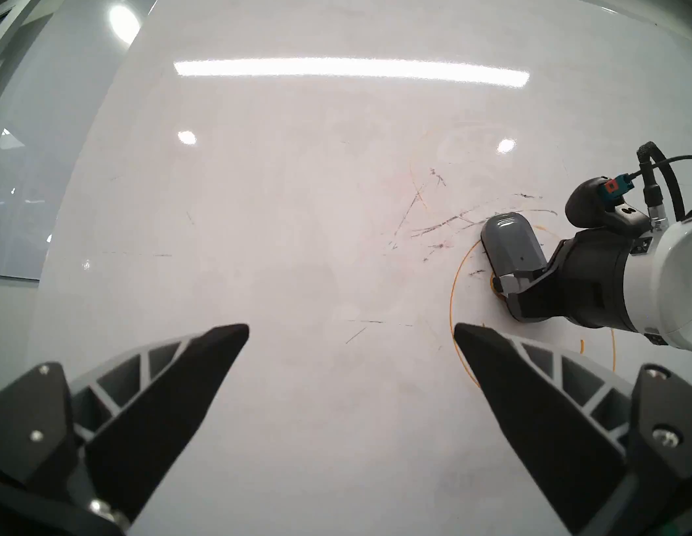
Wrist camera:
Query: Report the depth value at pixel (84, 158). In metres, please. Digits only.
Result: 0.39
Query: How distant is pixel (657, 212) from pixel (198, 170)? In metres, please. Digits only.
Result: 0.46
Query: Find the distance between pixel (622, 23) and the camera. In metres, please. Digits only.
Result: 0.51
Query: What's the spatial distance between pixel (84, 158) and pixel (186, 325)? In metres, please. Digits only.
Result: 0.30
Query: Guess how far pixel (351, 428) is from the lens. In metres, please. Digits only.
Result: 0.32
